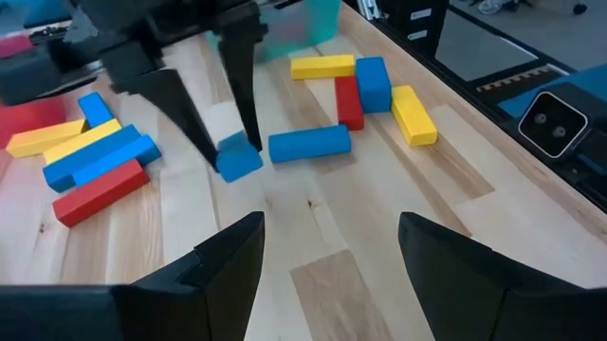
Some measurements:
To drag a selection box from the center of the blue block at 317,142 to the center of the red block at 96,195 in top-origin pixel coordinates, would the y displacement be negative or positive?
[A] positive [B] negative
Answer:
A
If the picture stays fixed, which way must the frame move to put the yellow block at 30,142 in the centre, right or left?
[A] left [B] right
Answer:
A
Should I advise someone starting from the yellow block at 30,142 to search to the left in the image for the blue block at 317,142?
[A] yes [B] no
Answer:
B
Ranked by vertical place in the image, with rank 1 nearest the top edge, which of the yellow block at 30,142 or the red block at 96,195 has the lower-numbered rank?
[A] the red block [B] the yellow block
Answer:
B
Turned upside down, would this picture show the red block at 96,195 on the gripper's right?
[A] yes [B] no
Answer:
A
